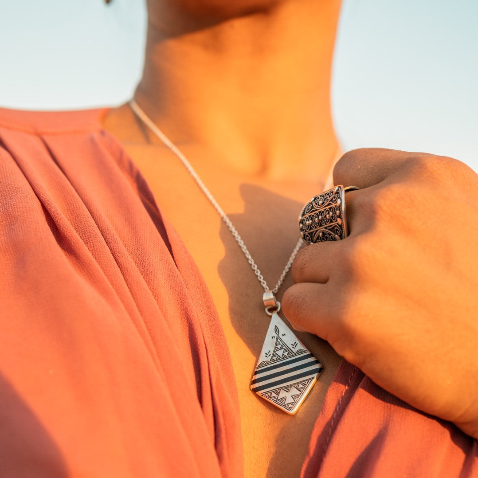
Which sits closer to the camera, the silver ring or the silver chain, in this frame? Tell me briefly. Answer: It looks like the silver ring is nearer.
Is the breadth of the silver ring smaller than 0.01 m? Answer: No.
